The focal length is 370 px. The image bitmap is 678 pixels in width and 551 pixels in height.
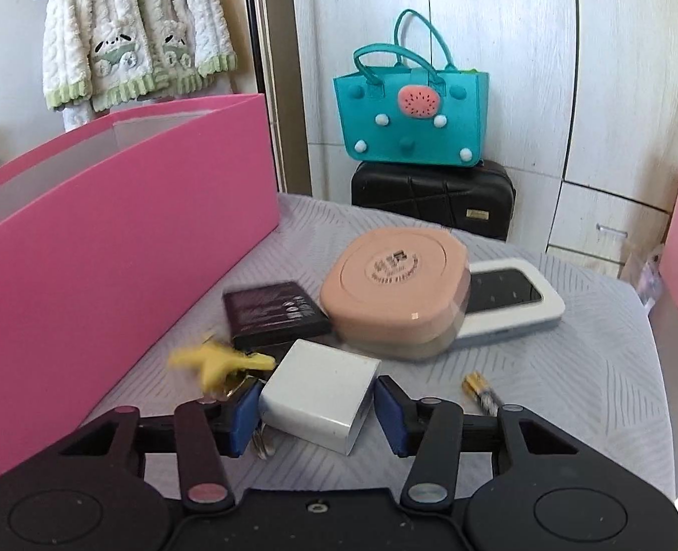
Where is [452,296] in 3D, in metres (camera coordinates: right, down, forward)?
(0.053, 0.009, 0.168)

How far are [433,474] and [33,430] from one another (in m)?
0.193

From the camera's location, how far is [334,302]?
0.184 metres

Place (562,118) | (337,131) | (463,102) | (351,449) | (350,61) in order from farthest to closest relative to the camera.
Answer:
(337,131), (350,61), (562,118), (463,102), (351,449)

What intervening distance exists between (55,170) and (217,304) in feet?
0.782

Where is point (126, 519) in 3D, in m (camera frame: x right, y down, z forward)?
(-0.033, 0.038, 0.042)

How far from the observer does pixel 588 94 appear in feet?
2.169

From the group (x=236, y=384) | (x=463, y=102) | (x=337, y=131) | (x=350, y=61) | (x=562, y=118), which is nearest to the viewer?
(x=236, y=384)

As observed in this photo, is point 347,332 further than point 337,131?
No

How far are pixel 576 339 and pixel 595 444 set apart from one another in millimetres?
73

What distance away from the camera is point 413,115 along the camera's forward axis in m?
0.690

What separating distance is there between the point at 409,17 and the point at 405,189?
44.9cm

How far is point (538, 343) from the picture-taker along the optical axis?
0.623ft

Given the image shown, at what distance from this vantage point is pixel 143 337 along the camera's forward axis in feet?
0.644

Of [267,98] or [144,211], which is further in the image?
[267,98]

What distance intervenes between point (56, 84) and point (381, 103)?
79.6 centimetres

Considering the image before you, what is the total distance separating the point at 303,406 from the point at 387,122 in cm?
72.6

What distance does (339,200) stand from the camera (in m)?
1.115

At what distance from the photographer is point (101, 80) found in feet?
2.398

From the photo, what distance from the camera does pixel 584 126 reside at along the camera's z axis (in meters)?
0.709

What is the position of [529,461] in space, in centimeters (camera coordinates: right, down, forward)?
(3.9, 3.6, 6.0)

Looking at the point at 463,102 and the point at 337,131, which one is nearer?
the point at 463,102

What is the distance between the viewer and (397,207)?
78.9cm
